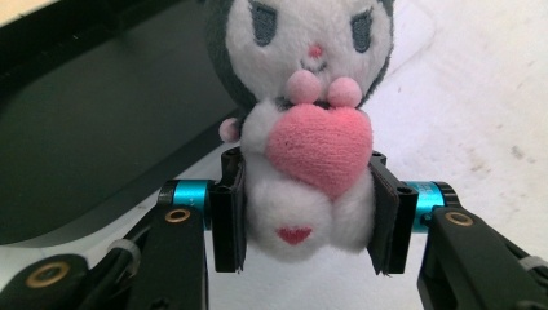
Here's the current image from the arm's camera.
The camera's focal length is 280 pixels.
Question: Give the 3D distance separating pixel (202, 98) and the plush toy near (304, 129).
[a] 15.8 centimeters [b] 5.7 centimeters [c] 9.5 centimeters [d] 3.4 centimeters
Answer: [a]

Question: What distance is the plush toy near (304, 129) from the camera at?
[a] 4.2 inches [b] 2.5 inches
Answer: [b]

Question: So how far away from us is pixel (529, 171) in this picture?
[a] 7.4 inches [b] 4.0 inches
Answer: [a]

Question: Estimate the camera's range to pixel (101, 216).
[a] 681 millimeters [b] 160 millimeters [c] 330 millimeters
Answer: [b]

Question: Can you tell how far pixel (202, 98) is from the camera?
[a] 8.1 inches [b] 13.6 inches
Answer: [a]

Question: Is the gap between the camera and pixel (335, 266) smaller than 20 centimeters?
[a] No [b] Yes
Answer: [b]

